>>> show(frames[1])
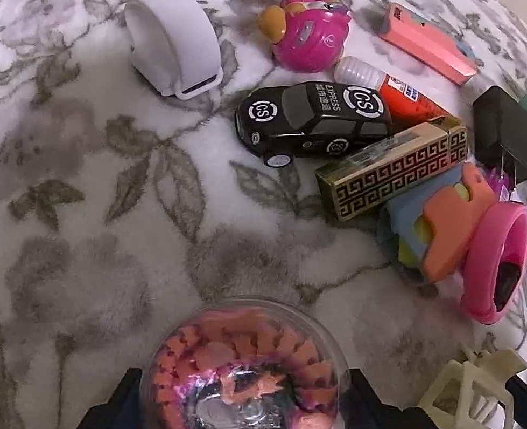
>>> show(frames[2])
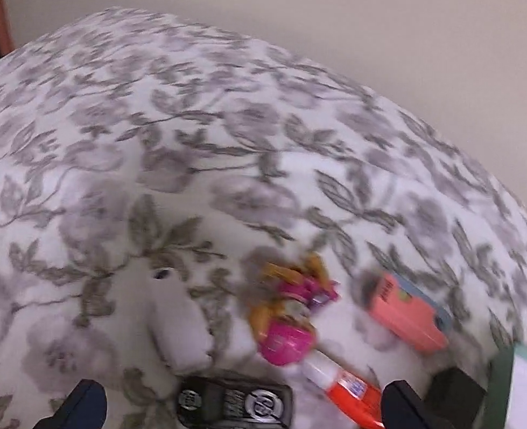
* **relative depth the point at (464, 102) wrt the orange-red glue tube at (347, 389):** 20 centimetres
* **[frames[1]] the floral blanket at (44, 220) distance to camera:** 12 centimetres
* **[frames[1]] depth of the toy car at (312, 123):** 13 centimetres
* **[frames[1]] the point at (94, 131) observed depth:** 14 centimetres
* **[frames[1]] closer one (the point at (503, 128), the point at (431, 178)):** The point at (431, 178)
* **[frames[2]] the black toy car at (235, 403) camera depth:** 16 centimetres
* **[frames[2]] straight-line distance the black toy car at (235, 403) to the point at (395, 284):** 14 centimetres
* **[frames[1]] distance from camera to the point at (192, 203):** 13 centimetres
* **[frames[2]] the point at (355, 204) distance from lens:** 30 centimetres
